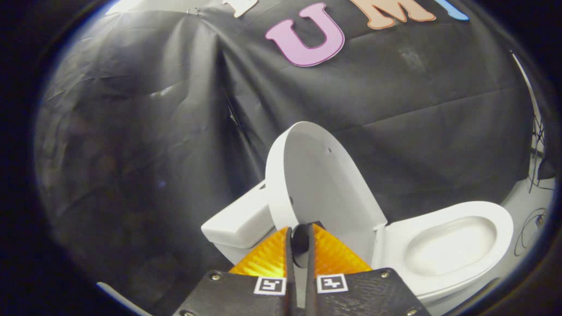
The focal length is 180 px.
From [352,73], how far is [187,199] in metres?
0.757

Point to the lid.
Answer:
[324,186]

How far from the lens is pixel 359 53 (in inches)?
20.43

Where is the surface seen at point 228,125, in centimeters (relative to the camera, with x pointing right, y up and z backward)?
(-20.8, 14.6, -67.9)

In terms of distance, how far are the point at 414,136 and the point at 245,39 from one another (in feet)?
3.005

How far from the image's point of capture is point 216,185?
0.540 meters

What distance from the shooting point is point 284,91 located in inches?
28.85

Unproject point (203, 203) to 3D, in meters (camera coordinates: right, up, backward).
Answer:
(-0.246, -0.157, -0.506)

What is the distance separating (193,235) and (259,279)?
1.741 ft

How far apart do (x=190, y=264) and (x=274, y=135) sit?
655 millimetres

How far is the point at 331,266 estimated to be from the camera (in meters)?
0.079

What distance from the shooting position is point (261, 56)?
2.324ft

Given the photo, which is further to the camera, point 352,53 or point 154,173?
point 352,53

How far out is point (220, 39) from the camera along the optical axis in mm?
687

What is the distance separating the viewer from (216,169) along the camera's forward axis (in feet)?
1.815

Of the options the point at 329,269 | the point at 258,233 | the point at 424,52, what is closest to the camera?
the point at 329,269

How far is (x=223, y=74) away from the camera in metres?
0.695

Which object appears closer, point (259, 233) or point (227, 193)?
point (259, 233)
